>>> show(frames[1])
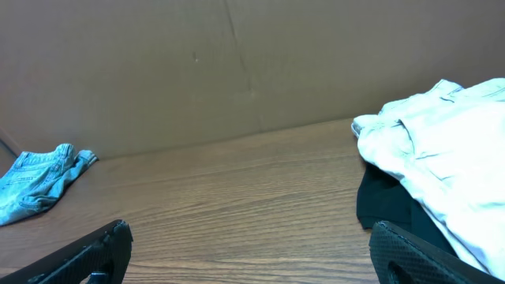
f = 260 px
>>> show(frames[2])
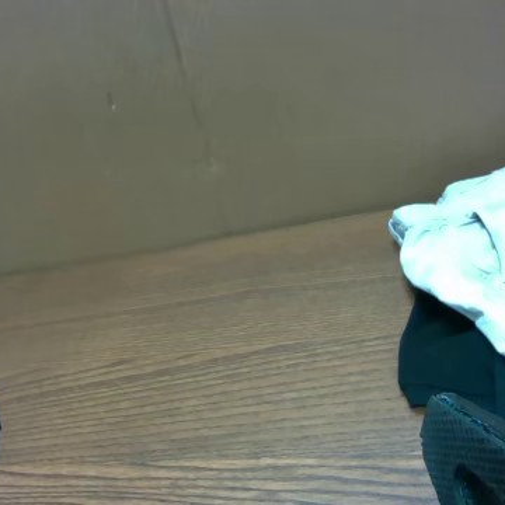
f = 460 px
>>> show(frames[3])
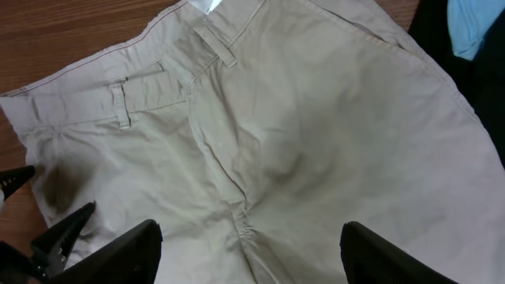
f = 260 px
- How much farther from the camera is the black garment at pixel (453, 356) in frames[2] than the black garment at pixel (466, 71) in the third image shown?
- 91 mm
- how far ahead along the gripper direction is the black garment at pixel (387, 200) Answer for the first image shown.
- 189 mm
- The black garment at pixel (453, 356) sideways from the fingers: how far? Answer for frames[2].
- 171 mm to the right
